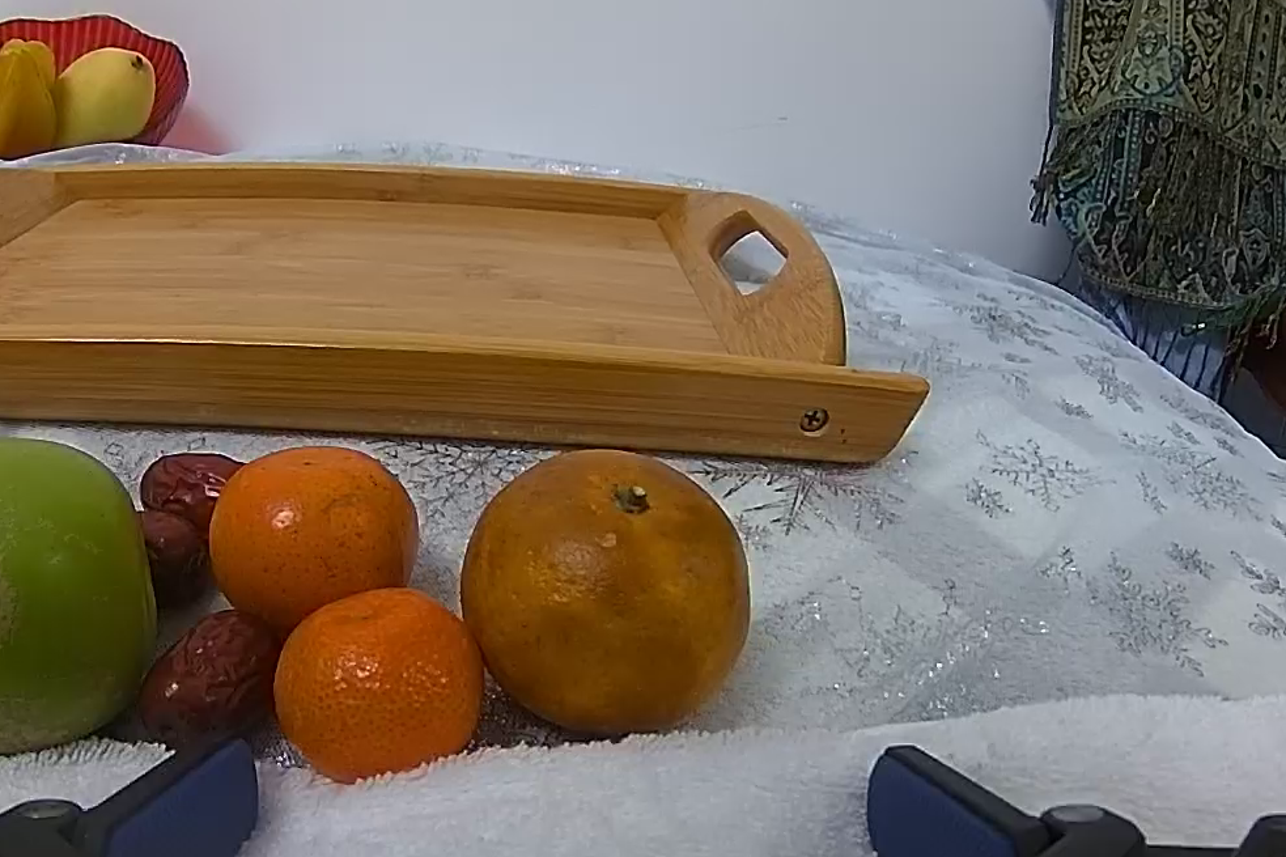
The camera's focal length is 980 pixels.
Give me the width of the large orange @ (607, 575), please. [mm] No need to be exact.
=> Maybe 49 millimeters.
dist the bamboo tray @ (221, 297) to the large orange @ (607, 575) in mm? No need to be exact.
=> Around 220 millimeters.
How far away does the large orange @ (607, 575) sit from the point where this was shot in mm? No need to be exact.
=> Approximately 155 millimeters.
